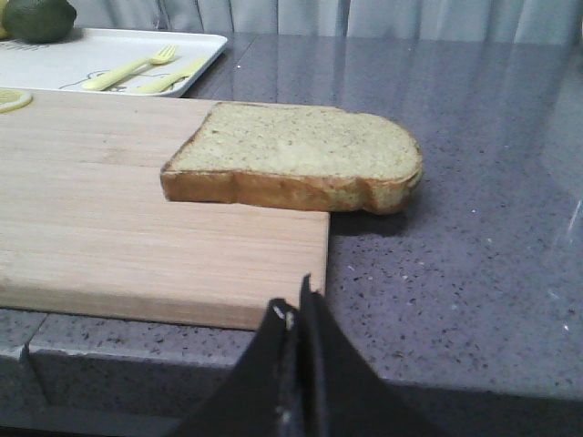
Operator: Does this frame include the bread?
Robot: yes
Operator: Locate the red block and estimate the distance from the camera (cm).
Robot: no red block in this image
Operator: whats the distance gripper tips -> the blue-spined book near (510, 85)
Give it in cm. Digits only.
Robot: no blue-spined book in this image
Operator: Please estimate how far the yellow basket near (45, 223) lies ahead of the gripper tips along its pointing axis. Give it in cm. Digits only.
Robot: not visible
